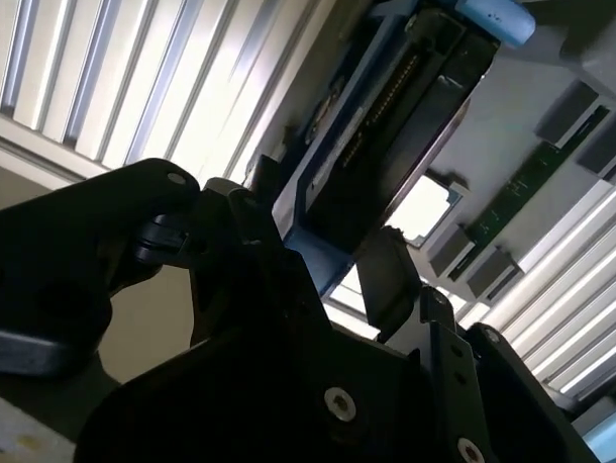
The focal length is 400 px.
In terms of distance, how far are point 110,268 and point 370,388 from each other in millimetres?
59

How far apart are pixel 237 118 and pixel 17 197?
173 millimetres

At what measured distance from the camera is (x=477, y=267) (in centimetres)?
28.9

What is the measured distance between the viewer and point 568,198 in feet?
0.883

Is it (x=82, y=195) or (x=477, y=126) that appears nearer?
(x=82, y=195)

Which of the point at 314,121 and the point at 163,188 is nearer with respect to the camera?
the point at 163,188

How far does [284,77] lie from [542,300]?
0.262m

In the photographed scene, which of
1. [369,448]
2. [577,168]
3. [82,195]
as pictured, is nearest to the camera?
[369,448]

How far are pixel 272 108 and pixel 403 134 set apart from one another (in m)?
0.163

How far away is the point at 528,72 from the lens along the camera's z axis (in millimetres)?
230

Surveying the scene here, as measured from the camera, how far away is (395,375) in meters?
0.085

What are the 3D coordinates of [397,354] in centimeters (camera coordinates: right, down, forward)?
(2.1, 2.8, 9.2)

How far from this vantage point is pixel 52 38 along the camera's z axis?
0.237 meters

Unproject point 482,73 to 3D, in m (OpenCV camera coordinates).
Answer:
(0.042, -0.038, 0.095)

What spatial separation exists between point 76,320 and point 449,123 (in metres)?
0.093

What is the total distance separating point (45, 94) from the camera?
0.253m

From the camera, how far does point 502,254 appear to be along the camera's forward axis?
27.9 cm

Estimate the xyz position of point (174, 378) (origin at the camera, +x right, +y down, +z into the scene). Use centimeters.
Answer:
(-2.2, 2.4, 6.6)

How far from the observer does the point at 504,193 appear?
259 mm

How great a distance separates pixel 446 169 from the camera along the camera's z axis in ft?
0.851

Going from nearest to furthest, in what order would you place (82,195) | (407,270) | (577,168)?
(82,195), (407,270), (577,168)

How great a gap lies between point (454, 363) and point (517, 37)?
0.232ft

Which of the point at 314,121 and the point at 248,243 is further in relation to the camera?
the point at 314,121
